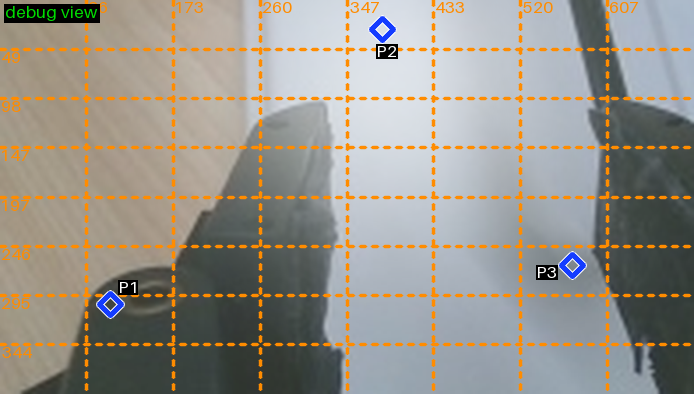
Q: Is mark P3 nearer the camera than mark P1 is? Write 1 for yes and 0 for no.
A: 0
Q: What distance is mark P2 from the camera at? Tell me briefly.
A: Roughly 0.198m.
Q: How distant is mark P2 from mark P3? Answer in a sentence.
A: I'd say 0.077m.
